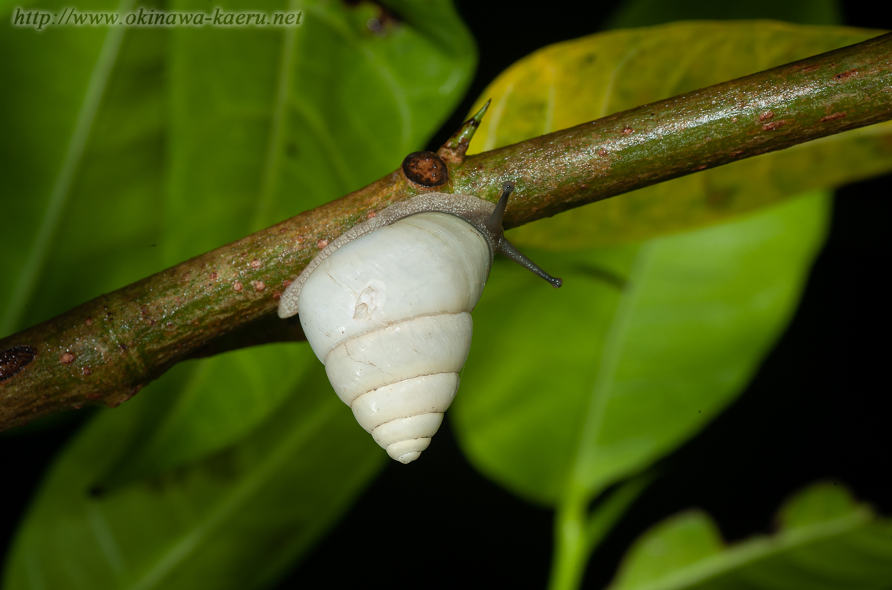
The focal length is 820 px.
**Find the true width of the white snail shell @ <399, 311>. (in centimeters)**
1.9cm.

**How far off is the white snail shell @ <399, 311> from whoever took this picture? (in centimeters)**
8.2cm.

